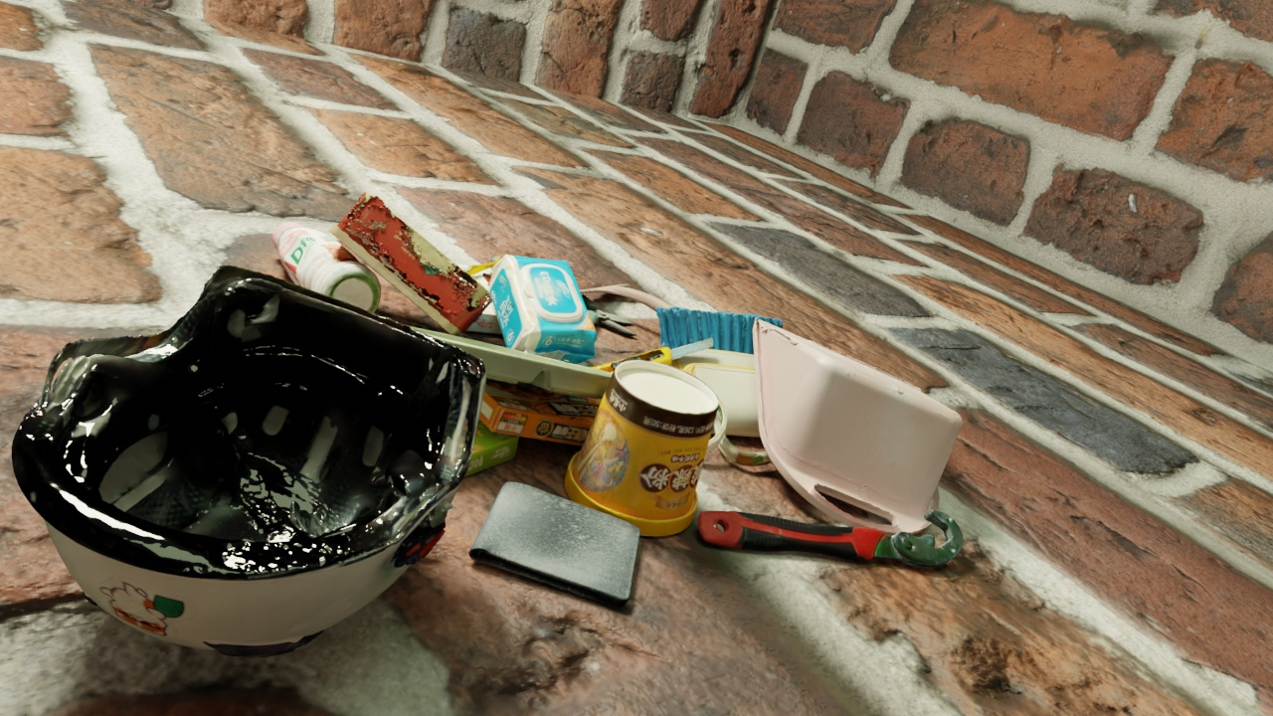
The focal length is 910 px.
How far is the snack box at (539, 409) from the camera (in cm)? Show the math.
Opposite edges: (481, 403), (591, 425)
Physical span ≈ 10.3 cm
Apparent span = √((591 - 481)² + (425 - 403)²) = 112 px
Depth = focal length × physical span / apparent span = 910 × 10.3 / 112 = 83.7 cm
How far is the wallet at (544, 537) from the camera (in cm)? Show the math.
Opposite edges: (485, 519), (635, 570)
Physical span ≈ 12.1 cm
Apparent span = √((635 - 485)² + (570 - 519)²) = 158 px
Depth = focal length × physical span / apparent span = 910 × 12.1 / 158 = 69.7 cm
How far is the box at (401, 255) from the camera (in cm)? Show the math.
Opposite edges: (349, 210), (477, 318)
Physical span ≈ 17.8 cm
Apparent span = √((477 - 349)² + (318 - 210)²) = 167 px
Depth = focal length × physical span / apparent span = 910 × 17.8 / 167 = 97.0 cm
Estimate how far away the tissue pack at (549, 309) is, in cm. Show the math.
Opposite edges: (544, 258), (544, 356)
Physical span ≈ 10.9 cm
Apparent span = 356 - 258 = 98 px
Depth = focal length × physical span / apparent span = 910 × 10.9 / 98 = 101.2 cm
